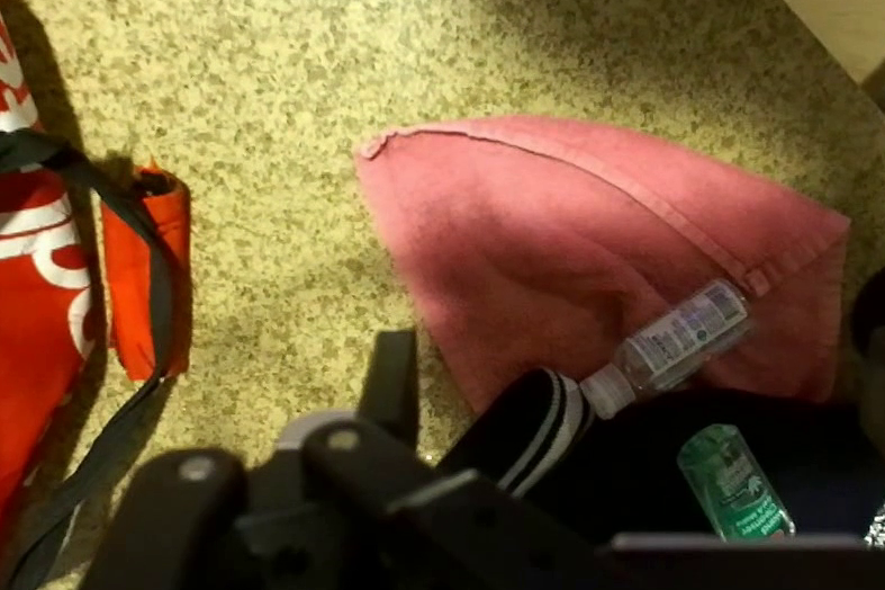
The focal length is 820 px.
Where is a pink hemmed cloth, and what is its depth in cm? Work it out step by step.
Position in the image: (558, 223)
Endpoints: (396, 268), (844, 251)
Size in the image = √((844 - 396)² + (268 - 251)²) = 448 px
Physical size ≈ 24.6 cm
Depth = focal length · physical size / size in the image = 820 · 24.6 / 448 = 45.0 cm
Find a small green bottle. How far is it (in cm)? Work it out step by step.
Position in the image: (718, 465)
Endpoints: (703, 508), (763, 472)
Size in the image = √((763 - 703)² + (508 - 472)²) = 70 px
Physical size ≈ 3.8 cm
Depth = focal length · physical size / size in the image = 820 · 3.8 / 70 = 44.5 cm
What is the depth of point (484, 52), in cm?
41.6
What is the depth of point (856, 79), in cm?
44.2
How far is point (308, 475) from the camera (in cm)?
11.0
